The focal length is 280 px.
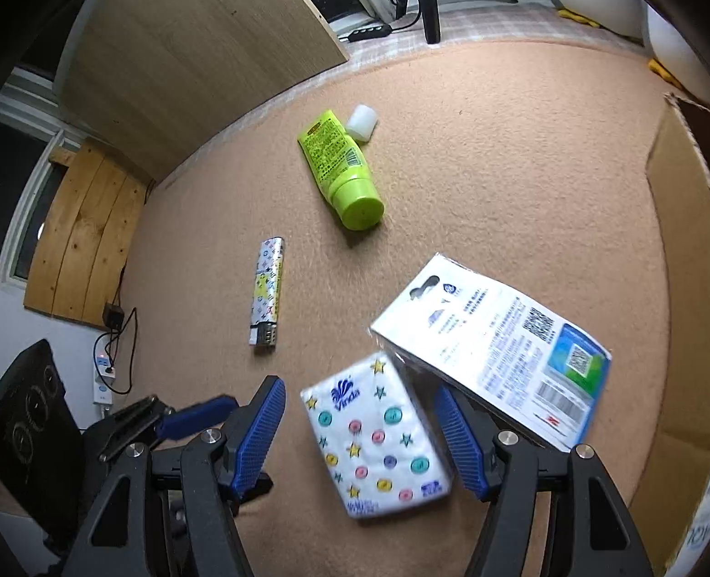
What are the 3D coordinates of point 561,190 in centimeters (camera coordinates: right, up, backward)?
(11.5, 5.8, -12.0)

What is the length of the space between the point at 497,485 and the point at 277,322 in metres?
0.17

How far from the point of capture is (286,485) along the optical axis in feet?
0.51

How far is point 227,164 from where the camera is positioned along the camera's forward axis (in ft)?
1.06

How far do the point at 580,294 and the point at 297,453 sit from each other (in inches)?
7.45

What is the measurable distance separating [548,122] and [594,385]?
164mm

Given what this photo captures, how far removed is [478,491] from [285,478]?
0.487 feet

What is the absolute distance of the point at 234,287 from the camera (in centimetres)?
23.5

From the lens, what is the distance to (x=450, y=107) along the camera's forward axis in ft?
0.56

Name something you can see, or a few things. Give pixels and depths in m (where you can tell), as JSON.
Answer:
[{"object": "patterned lighter", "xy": [267, 290], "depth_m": 0.195}, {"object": "wooden panel", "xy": [197, 64]}, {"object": "cardboard box", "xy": [676, 273]}, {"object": "small white cap", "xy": [362, 121], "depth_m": 0.195}, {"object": "green tube", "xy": [341, 171], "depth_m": 0.174}]

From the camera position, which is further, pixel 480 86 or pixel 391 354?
pixel 480 86

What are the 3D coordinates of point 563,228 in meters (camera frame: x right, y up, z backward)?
(0.109, 0.034, -0.116)

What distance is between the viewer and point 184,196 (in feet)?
1.25

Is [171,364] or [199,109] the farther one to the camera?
[199,109]

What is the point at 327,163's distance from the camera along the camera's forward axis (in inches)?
7.83

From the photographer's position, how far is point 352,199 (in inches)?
6.15

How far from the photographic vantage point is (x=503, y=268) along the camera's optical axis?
0.13m

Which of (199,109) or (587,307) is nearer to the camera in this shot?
(587,307)
